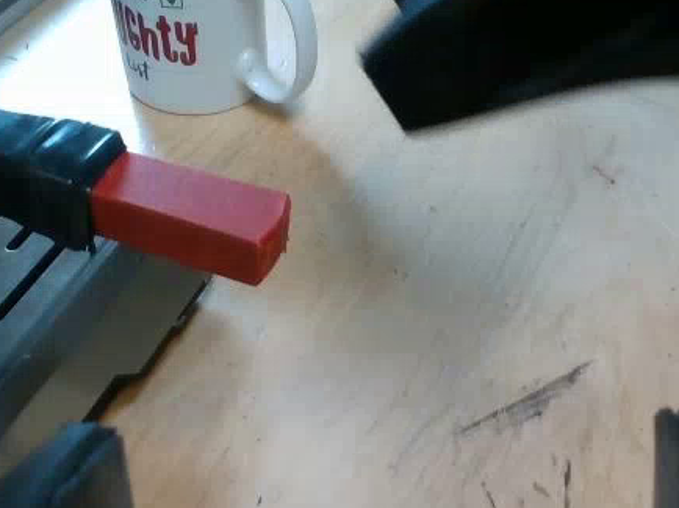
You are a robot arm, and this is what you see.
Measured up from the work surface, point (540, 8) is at 0.211m.
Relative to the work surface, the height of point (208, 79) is 0.023m.
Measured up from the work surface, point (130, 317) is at 0.038m.
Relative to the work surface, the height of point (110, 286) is 0.053m.
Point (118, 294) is 0.050m above the work surface.
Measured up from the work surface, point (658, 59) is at 0.201m.
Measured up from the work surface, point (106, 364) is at 0.034m.
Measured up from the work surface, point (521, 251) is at 0.000m.
